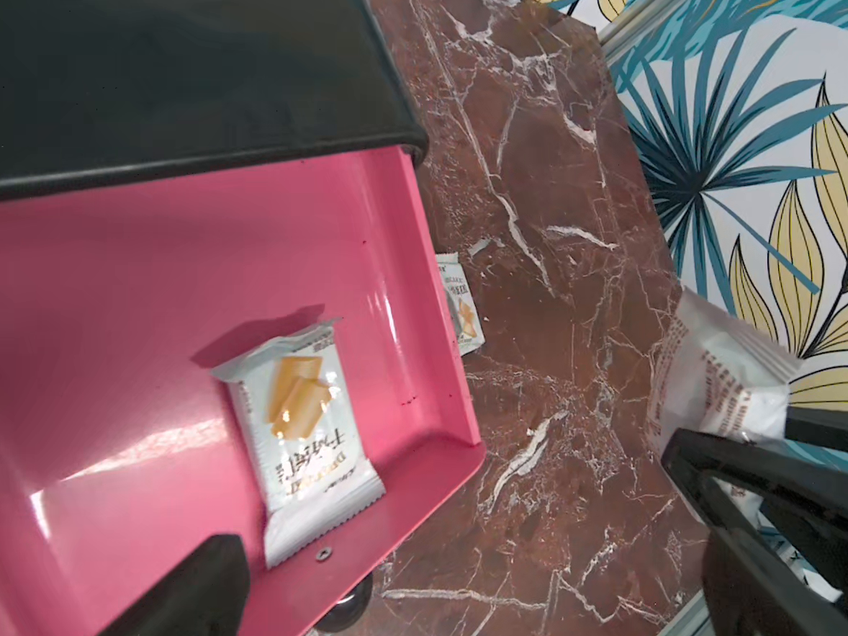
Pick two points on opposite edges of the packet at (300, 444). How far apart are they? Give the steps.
True span ≈ 8.3 cm
Edges: (270, 340), (326, 530)
Span in pixels = √((326 - 270)² + (530 - 340)²) = 198 px
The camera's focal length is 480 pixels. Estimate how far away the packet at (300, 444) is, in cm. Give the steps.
Distance = focal length × true span / span in pixels = 480 × 8.3 / 198 = 20.1 cm
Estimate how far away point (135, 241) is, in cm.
16.9
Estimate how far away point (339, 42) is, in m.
0.19
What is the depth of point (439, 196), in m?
0.45
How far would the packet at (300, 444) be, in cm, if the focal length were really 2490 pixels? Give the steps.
Distance = focal length × true span / span in pixels = 2490 × 8.3 / 198 = 104.4 cm
